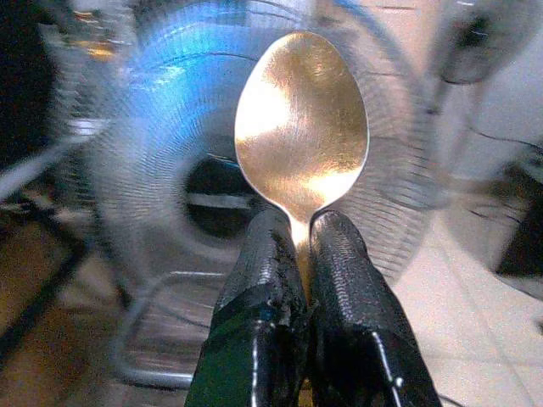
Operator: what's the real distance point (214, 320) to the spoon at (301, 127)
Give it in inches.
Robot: 2.8
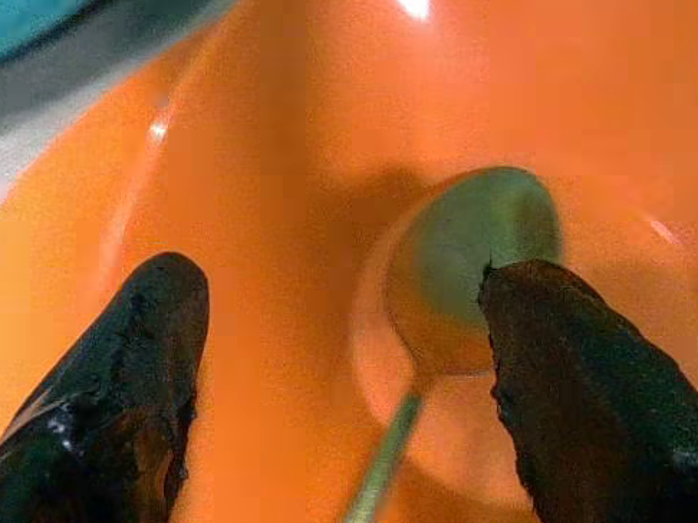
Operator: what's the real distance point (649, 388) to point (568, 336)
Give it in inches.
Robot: 0.4
